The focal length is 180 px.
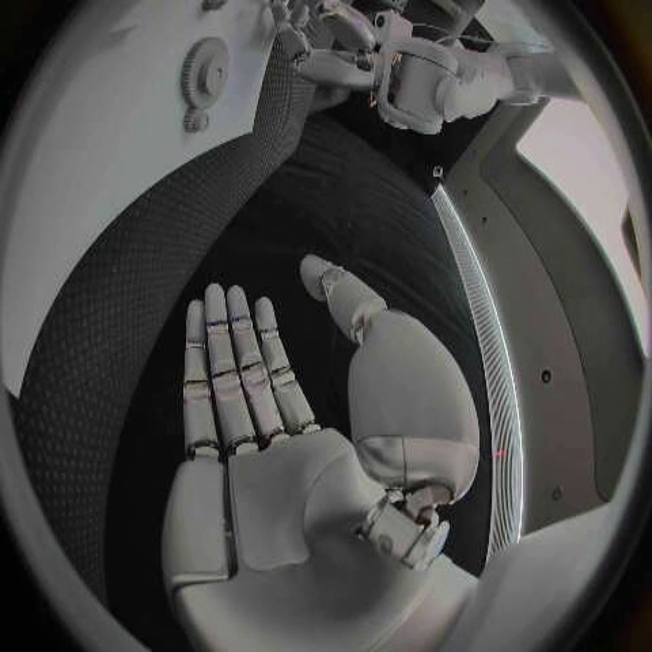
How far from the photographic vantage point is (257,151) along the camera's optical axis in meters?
0.296

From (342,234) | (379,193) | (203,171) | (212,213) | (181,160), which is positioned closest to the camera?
(181,160)

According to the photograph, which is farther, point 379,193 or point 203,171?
point 379,193

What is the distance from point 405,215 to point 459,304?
791 mm

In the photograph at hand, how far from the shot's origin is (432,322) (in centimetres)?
99.7

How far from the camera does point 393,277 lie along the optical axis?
98.8 centimetres

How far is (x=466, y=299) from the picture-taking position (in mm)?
1400

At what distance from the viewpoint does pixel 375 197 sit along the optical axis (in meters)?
1.326

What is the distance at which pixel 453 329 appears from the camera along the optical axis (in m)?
1.083

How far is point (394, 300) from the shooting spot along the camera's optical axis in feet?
3.000

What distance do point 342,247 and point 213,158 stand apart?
30.73 inches

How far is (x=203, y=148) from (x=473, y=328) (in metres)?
1.818

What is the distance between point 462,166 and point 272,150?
9.417 ft

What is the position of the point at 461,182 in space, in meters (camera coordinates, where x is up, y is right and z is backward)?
(1.517, 1.848, -1.760)

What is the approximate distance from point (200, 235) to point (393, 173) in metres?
2.375

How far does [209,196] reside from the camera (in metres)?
0.215

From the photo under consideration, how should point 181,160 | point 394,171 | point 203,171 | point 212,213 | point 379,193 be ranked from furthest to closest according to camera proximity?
1. point 394,171
2. point 379,193
3. point 212,213
4. point 203,171
5. point 181,160

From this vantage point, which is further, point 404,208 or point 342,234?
point 404,208

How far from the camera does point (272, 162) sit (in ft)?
1.339

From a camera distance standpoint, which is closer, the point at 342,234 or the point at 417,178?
the point at 342,234

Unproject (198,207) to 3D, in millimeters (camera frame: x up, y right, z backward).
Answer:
(131, -174, -201)

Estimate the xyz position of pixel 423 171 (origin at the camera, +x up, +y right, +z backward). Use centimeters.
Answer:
(176.3, 144.4, -207.1)

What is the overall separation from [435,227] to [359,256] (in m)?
1.474
